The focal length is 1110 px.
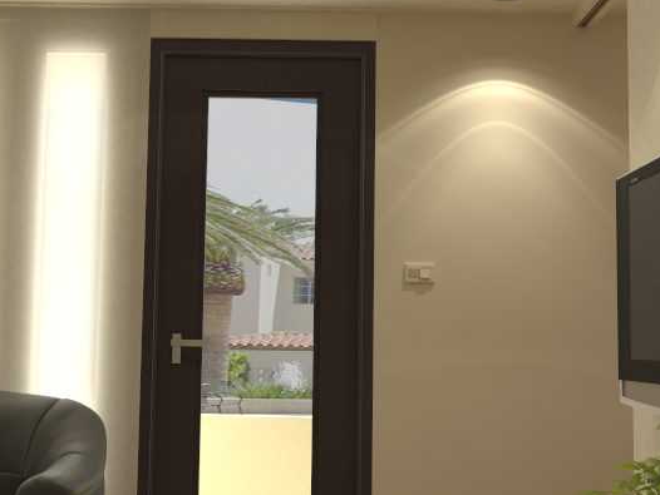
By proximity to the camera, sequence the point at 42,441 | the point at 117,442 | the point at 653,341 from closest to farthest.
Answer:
the point at 653,341
the point at 42,441
the point at 117,442

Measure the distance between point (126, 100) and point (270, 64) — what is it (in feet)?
2.18

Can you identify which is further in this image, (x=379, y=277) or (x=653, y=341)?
(x=379, y=277)

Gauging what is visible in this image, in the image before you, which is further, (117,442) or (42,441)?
(117,442)

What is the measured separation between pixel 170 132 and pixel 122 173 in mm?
283

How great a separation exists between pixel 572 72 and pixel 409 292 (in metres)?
1.23

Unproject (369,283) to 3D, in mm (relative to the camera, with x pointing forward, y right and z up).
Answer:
(4889, 173, -159)

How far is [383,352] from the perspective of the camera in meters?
4.86

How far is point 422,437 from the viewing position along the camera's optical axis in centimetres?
484

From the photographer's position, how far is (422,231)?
16.1 feet

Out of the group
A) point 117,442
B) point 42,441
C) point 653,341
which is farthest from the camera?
point 117,442

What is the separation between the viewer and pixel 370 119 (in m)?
4.95

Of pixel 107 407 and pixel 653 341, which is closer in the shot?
pixel 653 341

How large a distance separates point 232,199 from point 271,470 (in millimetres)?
1205

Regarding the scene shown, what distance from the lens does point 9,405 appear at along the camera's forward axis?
448 cm

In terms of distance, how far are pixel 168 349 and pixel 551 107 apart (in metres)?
2.01

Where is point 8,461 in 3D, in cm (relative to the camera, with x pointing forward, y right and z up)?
(436, -126, -84)

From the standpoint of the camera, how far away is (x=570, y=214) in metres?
4.93

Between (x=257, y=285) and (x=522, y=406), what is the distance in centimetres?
127

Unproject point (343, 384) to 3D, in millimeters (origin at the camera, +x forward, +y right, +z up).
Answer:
(4873, 57, -597)

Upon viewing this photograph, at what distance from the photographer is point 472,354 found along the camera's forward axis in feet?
16.0

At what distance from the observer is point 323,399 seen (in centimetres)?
487

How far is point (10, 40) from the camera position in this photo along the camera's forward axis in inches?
194
